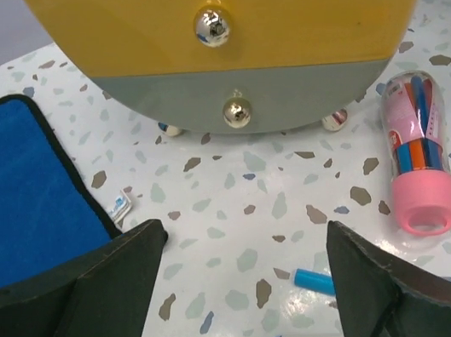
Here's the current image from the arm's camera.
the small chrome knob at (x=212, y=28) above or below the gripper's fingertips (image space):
Above.
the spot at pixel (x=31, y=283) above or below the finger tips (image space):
Below.
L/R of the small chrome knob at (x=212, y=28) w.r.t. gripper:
Left.
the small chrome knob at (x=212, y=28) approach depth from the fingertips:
10.2 cm.
